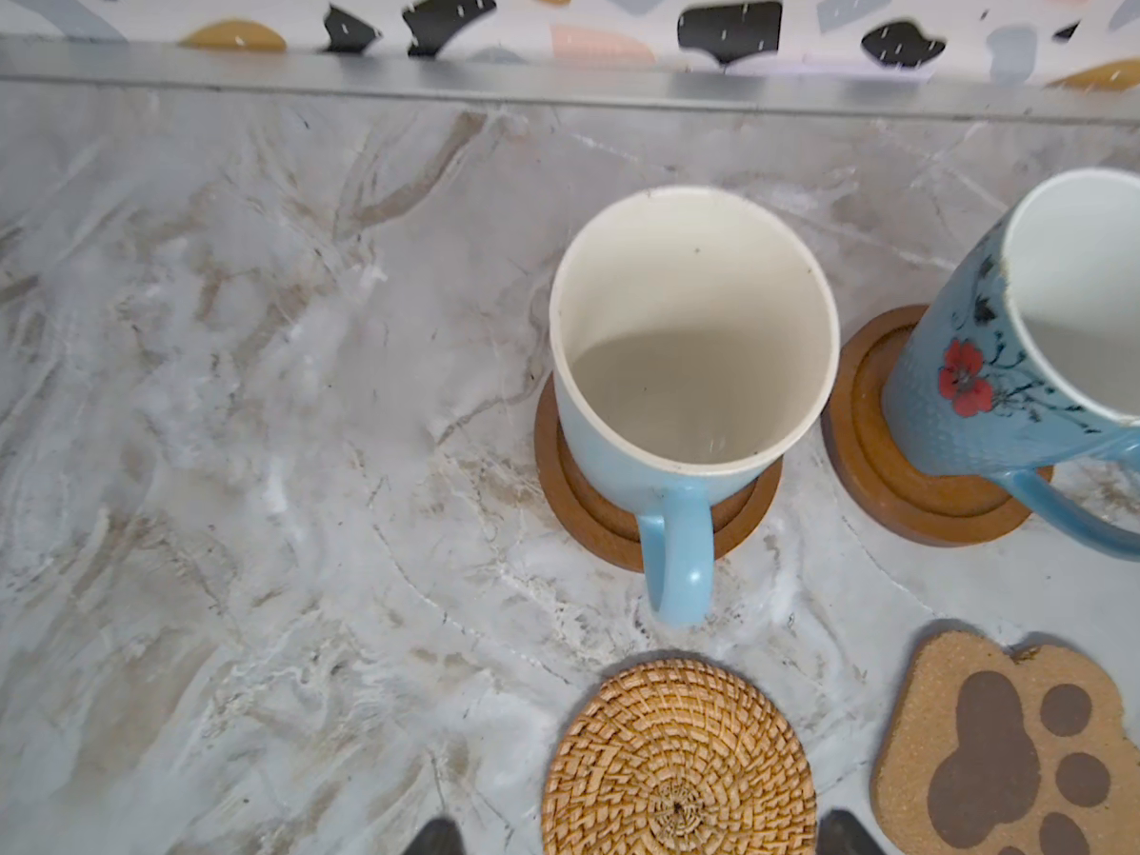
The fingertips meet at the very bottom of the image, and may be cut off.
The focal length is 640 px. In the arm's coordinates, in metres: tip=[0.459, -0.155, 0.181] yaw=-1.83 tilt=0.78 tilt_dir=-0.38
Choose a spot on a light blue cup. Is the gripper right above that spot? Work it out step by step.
Light blue cup: at (1101, 288)
Spot straight below the gripper: (587, 755)
Gap right in the picture ≈ 0.172 m
Gap up in the picture ≈ 0.147 m
Picture right, in the arm's axes = (cos(yaw), sin(yaw)) = (cos(-1.83), sin(-1.83)) = (-0.256, -0.967)
Picture up, in the arm's axes = (-sin(yaw), cos(yaw)) = (0.967, -0.256)
Move = gap right · picture right + gap up · picture up = 0.172 · (-0.256, -0.967) + 0.147 · (0.967, -0.256) = (0.098, -0.204) m
New position = tip + move = (0.459, -0.155) + (0.098, -0.204) = (0.557, -0.359) m
Length of the move = √(0.098² + (-0.204)²) = 0.226 m
Lined up (within 0.02 m)? 0.226 ≥ 0.02, so no
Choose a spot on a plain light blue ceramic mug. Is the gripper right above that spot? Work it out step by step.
Plain light blue ceramic mug: at (670, 253)
Spot straight below the gripper: (587, 755)
Gap right in the picture ≈ 0.018 m
Gap up in the picture ≈ 0.143 m
Picture right, in the arm's axes = (cos(yaw), sin(yaw)) = (cos(-1.83), sin(-1.83)) = (-0.256, -0.967)
Picture up, in the arm's axes = (-sin(yaw), cos(yaw)) = (0.967, -0.256)
Move = gap right · picture right + gap up · picture up = 0.018 · (-0.256, -0.967) + 0.143 · (0.967, -0.256) = (0.134, -0.054) m
New position = tip + move = (0.459, -0.155) + (0.134, -0.054) = (0.593, -0.209) m
Length of the move = √(0.134² + (-0.054)²) = 0.144 m
Lined up (within 0.02 m)? 0.144 ≥ 0.02, so no
